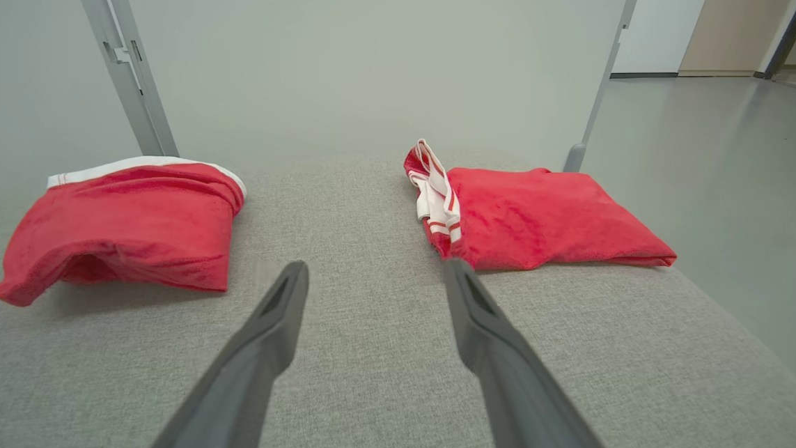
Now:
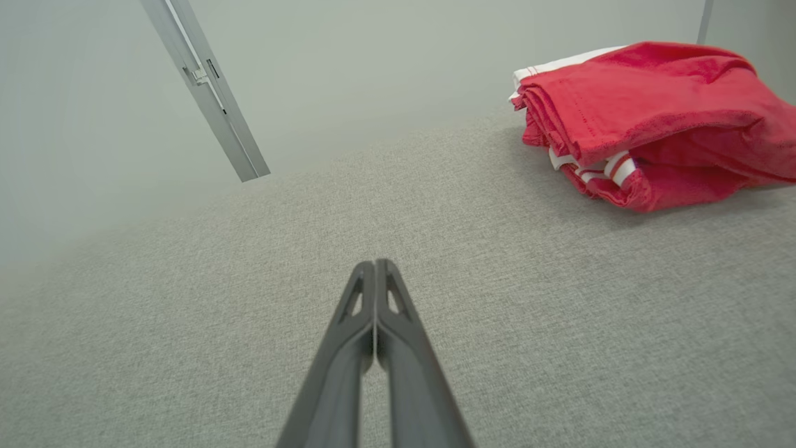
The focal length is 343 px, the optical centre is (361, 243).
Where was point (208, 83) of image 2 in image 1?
[129, 63]
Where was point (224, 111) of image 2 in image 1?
[141, 91]
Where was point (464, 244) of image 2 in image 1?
[319, 275]
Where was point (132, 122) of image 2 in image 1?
[34, 84]
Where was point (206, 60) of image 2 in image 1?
[130, 41]
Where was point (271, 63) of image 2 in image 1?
[200, 59]
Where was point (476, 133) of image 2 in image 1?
[370, 173]
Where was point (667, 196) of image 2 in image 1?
[487, 260]
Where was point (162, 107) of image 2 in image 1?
[72, 76]
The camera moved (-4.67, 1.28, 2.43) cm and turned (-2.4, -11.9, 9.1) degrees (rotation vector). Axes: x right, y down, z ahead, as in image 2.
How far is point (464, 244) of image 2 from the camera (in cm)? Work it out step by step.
Match in image 1: (319, 275)
Lens distortion: small
Corrected for the turn = (319, 275) rotated by (2.4, 11.9, -9.1) degrees = (395, 261)
Disparity in x = 395 - 464 = -69 px
Pixels from centre = 395 - 361 = 34 px
Depth = (focal length × move right - pixels from centre × move ahead) / disparity = (343 × (-4.67) - 34 × 2.43) / (-69) = (-1601.81 - 82.62) / (-69) = -1684.43 / (-69) = 24.4 cm
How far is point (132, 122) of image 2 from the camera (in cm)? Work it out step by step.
Match in image 1: (34, 84)
Lens distortion: too large to triangulate
Depth by eye ≈ 70.3 cm
